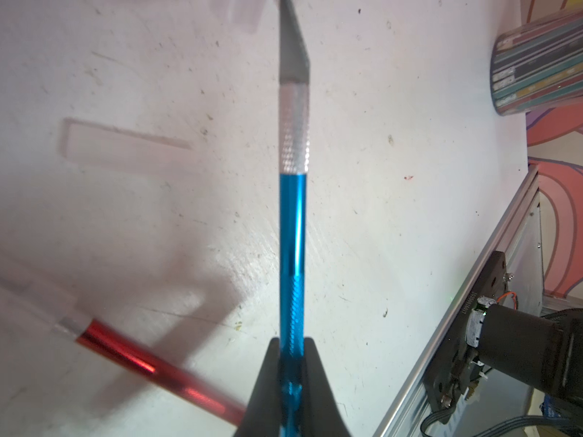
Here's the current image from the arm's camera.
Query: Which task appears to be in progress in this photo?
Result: The gripper appears to be picking up or moving a blue craft knife above a white work surface.
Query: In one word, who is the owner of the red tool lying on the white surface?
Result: Indeterminable.
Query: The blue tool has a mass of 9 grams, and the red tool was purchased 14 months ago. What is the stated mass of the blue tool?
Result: The stated mass of the blue tool is 9 grams.
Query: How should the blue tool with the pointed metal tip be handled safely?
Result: It should be held by its handle, with the sharp tip kept away from people.
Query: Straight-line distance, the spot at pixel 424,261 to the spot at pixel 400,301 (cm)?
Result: Around 4.3cm
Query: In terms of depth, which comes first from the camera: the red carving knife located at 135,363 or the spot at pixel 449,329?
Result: The red carving knife located at 135,363
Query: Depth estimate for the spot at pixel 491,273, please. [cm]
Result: Around 29.2cm
